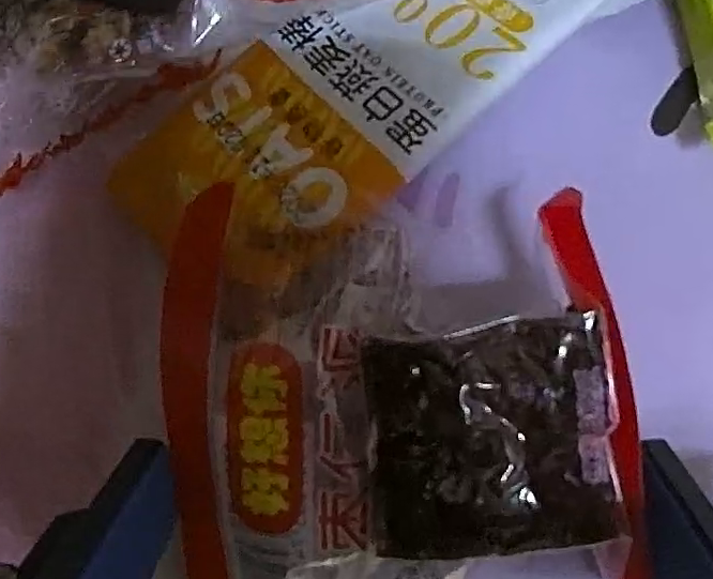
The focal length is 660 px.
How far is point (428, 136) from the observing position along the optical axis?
113 millimetres

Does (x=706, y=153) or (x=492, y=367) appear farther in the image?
(x=706, y=153)

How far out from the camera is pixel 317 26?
120mm

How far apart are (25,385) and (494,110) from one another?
0.120 m

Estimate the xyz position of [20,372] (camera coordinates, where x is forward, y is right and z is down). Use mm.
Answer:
(135, -77, 19)

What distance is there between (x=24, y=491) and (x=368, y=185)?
0.337 ft

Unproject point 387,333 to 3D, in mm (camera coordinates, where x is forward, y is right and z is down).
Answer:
(105, 5, 7)

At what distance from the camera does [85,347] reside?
5.29 inches

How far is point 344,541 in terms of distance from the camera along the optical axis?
0.107 metres

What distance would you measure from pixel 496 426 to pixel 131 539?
0.060 m

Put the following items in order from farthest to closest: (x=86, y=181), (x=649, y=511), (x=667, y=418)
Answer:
1. (x=86, y=181)
2. (x=667, y=418)
3. (x=649, y=511)

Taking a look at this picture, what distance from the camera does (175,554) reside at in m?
0.124

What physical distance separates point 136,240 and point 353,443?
0.068 m

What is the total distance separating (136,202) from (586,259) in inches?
3.37

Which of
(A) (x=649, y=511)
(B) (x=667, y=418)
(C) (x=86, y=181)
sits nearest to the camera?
(A) (x=649, y=511)

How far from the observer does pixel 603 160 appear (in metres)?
0.127

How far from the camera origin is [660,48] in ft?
0.426

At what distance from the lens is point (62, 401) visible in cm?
13.3

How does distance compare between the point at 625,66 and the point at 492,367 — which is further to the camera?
the point at 625,66

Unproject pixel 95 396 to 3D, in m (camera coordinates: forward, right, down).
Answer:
(0.132, -0.056, 0.023)

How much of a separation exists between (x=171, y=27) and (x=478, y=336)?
8.9 centimetres

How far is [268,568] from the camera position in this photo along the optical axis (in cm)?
10.9
